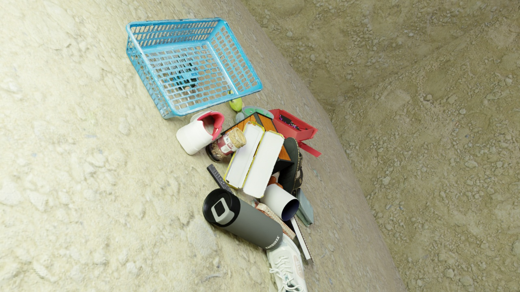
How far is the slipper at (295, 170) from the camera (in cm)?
132.9
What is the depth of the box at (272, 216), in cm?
115.3
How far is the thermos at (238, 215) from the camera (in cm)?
93.7
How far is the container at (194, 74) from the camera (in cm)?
102.1
